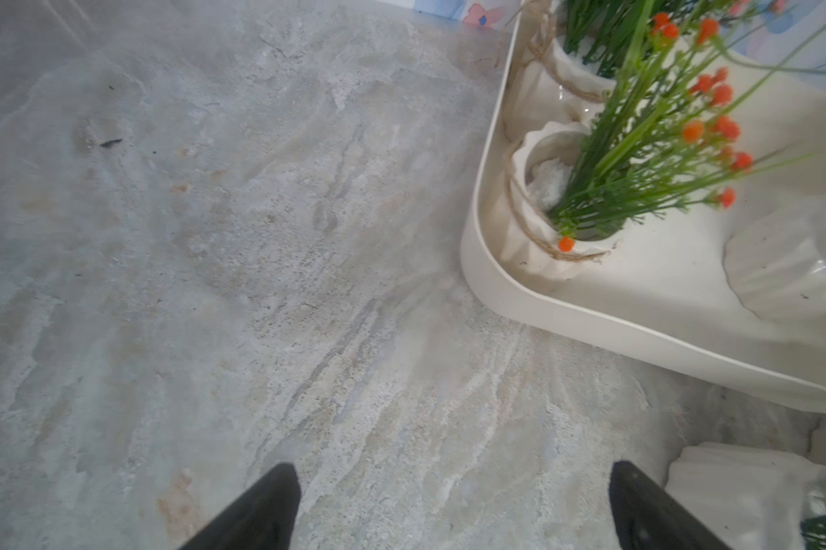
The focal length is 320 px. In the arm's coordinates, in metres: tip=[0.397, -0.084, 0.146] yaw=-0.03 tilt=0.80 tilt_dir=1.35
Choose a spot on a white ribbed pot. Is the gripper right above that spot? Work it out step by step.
White ribbed pot: pixel (795, 272)
Spot straight below the gripper: (418, 434)
Error right in the image ≈ 0.292 m
Error up in the image ≈ 0.111 m
Image right, in the arm's axes = (cos(yaw), sin(yaw)) = (cos(-0.03), sin(-0.03)) = (1.000, -0.030)
Image up, in the arm's axes = (-sin(yaw), cos(yaw)) = (0.030, 1.000)
Move = error right × image right + error up × image up = 0.292 × (1.000, -0.030) + 0.111 × (0.030, 1.000) = (0.295, 0.102) m
New position = tip + move = (0.397, -0.084) + (0.295, 0.102) = (0.692, 0.018) m
Length of the move = √(0.295² + 0.102²) = 0.312 m
Lined up (within 0.02 m)? 0.312 ≥ 0.02, so no
